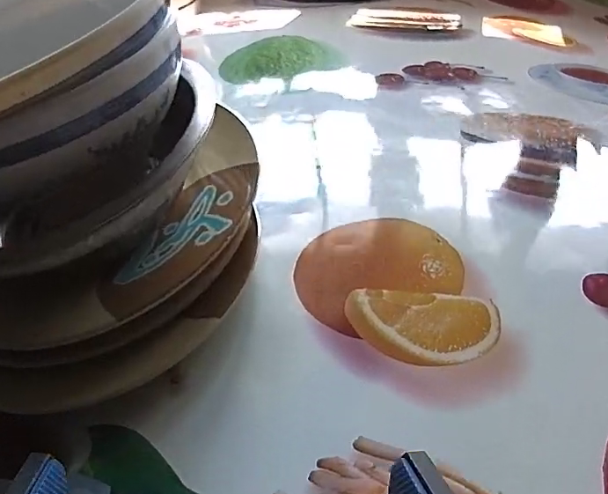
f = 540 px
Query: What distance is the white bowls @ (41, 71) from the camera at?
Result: The white bowls @ (41, 71) sits about 4.9 inches away.
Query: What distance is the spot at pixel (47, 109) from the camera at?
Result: The spot at pixel (47, 109) sits about 5.2 inches away.
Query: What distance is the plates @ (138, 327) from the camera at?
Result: The plates @ (138, 327) sits about 6.6 inches away.
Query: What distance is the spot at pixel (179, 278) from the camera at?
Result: The spot at pixel (179, 278) sits about 6.6 inches away.
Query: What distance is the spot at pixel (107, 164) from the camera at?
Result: The spot at pixel (107, 164) sits about 6.3 inches away.
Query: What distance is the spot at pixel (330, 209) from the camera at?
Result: The spot at pixel (330, 209) sits about 9.3 inches away.
